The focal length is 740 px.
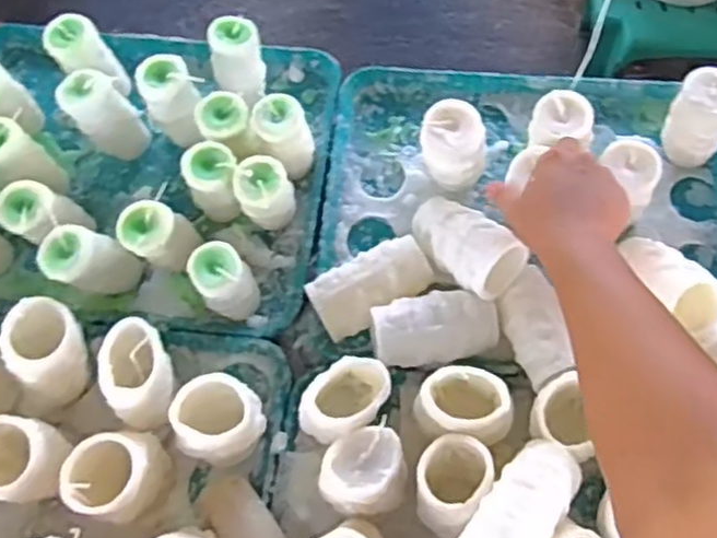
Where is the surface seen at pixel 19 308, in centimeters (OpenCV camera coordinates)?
(-29.4, 3.0, 69.5)

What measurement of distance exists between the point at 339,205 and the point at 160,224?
0.188 meters

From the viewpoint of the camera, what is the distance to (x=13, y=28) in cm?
91.4

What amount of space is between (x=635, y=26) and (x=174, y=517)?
1.027m

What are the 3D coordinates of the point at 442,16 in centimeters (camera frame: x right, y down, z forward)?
(20.9, -61.7, 173.2)

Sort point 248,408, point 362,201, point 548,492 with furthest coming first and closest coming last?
point 362,201
point 248,408
point 548,492

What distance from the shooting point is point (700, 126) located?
701mm

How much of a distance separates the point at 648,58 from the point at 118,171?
89.6 centimetres

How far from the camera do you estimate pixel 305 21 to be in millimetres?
1734

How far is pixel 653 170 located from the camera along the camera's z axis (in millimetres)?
669

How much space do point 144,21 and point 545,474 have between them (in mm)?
1564

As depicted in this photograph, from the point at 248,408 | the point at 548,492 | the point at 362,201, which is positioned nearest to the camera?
the point at 548,492

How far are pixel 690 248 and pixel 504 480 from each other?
341 mm

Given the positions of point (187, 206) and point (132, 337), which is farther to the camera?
point (187, 206)

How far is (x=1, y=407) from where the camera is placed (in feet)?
2.451

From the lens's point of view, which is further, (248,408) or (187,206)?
(187,206)

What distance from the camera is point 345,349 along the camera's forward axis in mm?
760

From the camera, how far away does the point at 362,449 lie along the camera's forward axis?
25.00 inches

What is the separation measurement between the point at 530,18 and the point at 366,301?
3.978ft

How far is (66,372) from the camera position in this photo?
2.351ft

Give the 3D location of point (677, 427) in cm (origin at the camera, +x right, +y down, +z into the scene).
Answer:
(16.9, 8.2, 38.0)

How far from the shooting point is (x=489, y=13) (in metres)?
1.717

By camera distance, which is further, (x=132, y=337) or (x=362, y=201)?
(x=362, y=201)
